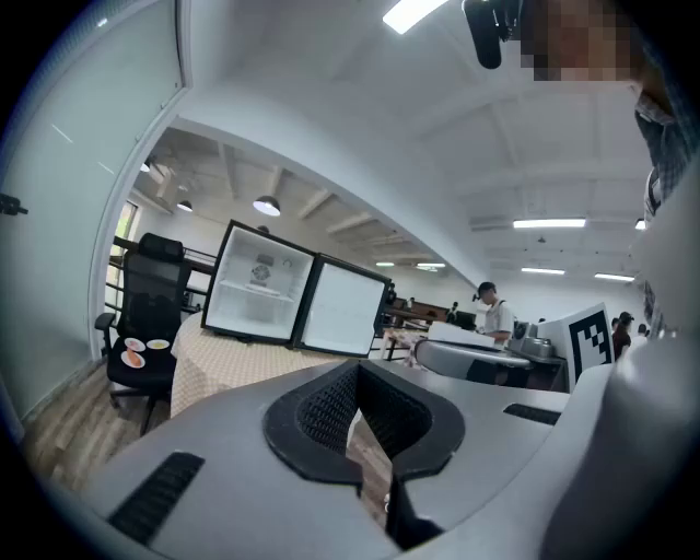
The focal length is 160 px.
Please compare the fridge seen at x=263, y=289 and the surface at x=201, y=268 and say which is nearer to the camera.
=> the fridge seen at x=263, y=289
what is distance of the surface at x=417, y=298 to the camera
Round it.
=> 5.5m
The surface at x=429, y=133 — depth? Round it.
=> 1.9m
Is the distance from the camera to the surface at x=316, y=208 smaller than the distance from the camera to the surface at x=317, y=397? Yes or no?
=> no
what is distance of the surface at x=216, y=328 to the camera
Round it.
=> 0.6m
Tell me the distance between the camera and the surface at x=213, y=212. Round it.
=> 3.5m
